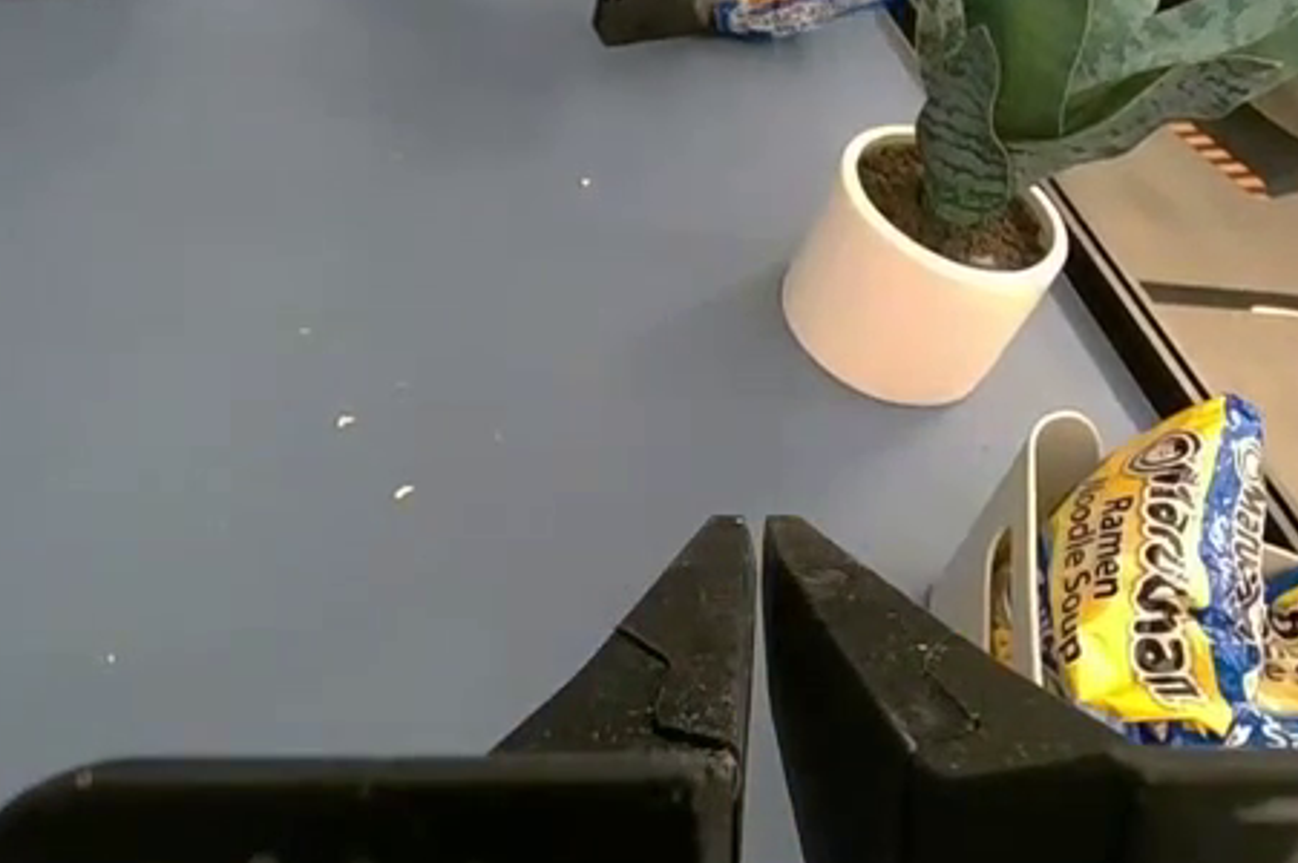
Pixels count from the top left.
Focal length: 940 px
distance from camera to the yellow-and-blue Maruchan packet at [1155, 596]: 23.7 centimetres.
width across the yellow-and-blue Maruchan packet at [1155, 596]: 5.8 centimetres.
